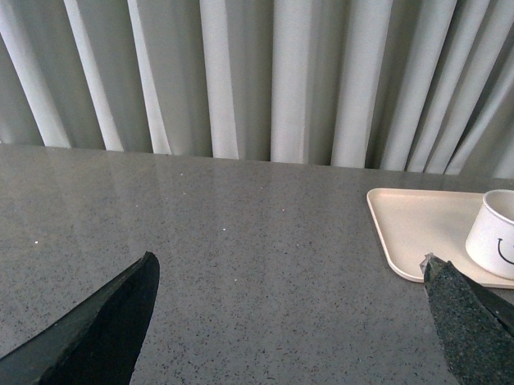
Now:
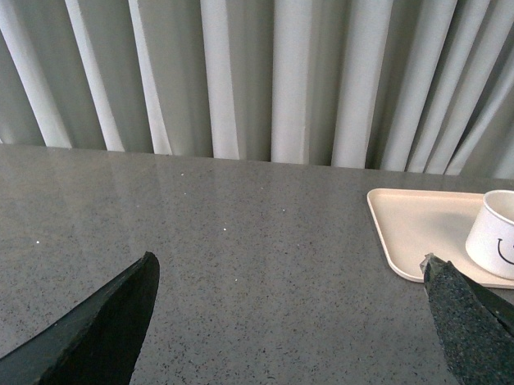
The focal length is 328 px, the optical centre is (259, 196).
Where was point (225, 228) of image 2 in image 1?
[224, 228]
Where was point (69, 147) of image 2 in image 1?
[68, 147]
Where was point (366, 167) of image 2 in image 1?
[366, 167]
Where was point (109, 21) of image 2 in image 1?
[108, 21]
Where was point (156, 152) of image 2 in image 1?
[155, 152]
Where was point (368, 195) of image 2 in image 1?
[368, 195]
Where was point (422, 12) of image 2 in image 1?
[422, 11]
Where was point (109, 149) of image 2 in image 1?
[108, 149]
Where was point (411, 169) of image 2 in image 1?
[410, 169]
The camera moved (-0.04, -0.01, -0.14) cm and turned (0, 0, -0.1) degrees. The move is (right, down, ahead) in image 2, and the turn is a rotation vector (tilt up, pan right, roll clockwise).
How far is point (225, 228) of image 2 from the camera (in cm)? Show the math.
In image 1: (224, 228)
Lens distortion: small
Without the rotation = (224, 228) rotated by (0, 0, 0.1) degrees = (224, 228)
Shift in x = 224 - 225 = -1 px, too small to triangulate
Depth ~ 50.7 cm
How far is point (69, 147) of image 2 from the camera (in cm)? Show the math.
In image 1: (68, 147)
Lens distortion: small
Without the rotation = (68, 147) rotated by (0, 0, 0.1) degrees = (68, 147)
Shift in x = 68 - 69 = -1 px, too small to triangulate
Depth ~ 76.4 cm
